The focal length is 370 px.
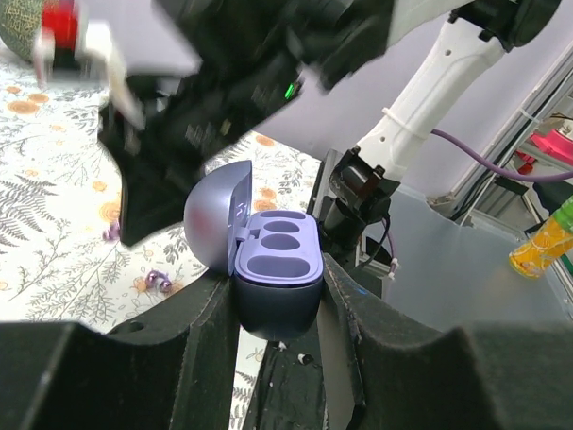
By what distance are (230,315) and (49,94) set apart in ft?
2.21

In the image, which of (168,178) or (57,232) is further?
(57,232)

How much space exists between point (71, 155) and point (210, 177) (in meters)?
0.50

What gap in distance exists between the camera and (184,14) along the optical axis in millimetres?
202

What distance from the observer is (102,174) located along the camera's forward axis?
513 mm

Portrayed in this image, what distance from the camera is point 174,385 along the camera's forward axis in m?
0.06

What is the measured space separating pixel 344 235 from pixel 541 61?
18.79 inches

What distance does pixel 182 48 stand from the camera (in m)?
0.75

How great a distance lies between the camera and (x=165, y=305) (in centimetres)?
8.9

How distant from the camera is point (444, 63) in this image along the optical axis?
16.48 inches

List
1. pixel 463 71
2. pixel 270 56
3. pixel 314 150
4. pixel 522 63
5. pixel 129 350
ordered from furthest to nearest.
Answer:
pixel 314 150
pixel 522 63
pixel 463 71
pixel 270 56
pixel 129 350

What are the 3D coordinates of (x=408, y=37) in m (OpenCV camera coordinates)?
(0.222, -0.324, 0.672)

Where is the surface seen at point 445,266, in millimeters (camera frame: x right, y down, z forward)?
(279, 90, 653)

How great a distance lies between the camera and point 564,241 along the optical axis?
0.66 metres

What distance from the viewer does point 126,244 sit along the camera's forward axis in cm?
33.1

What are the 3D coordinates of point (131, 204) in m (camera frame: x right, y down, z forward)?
(-0.126, -0.008, 0.299)

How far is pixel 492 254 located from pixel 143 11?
0.85m

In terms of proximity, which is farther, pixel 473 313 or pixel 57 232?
pixel 473 313

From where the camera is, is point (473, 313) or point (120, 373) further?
point (473, 313)

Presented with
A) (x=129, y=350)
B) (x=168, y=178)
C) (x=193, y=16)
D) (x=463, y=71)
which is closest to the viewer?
(x=129, y=350)

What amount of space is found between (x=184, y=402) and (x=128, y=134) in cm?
22.3

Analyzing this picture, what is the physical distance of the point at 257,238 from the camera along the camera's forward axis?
13.1 centimetres

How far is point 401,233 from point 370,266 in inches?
5.79
